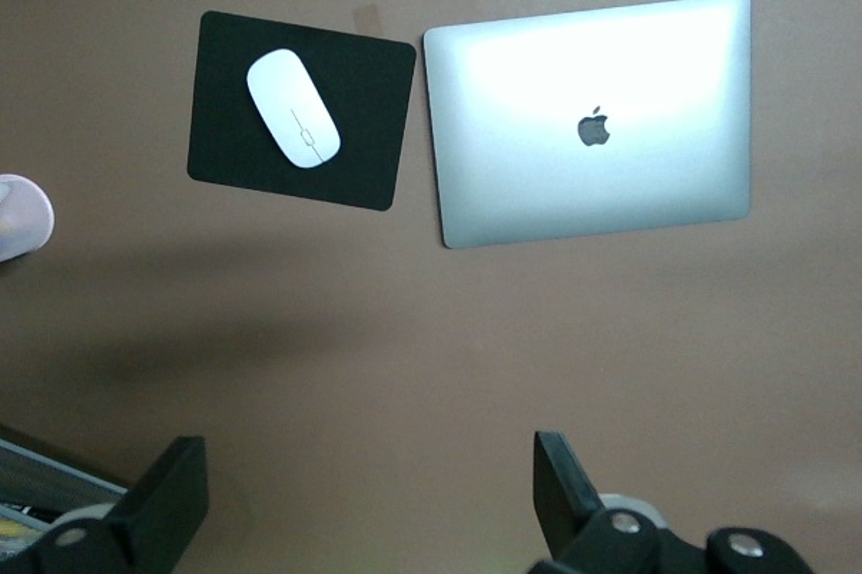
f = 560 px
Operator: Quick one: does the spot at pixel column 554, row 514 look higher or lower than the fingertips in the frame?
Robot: Lower
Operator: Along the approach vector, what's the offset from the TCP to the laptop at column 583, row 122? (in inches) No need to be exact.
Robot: 15
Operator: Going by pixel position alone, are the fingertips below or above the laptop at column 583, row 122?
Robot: Below
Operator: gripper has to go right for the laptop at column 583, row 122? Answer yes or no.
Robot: Yes
